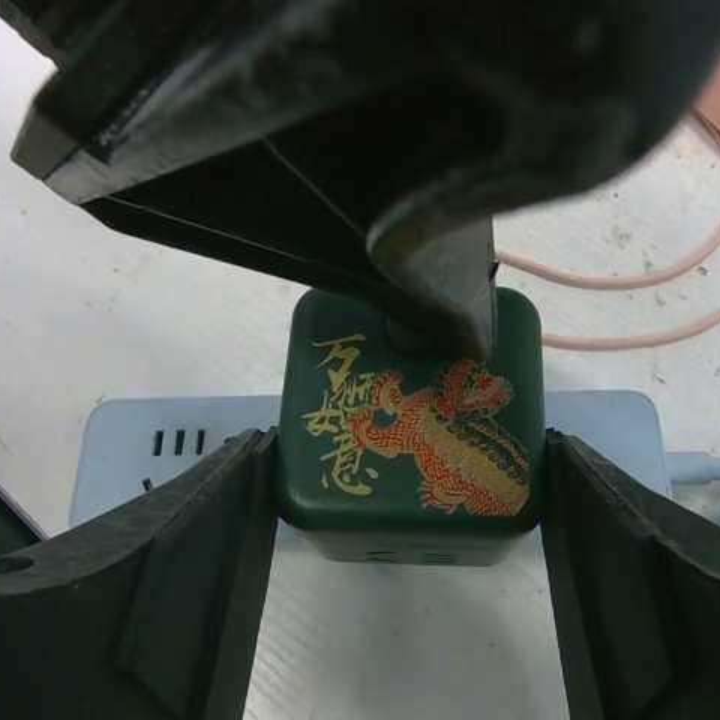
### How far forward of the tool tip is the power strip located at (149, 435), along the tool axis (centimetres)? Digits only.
2.5

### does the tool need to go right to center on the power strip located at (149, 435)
No

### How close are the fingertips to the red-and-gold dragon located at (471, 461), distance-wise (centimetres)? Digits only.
2.4

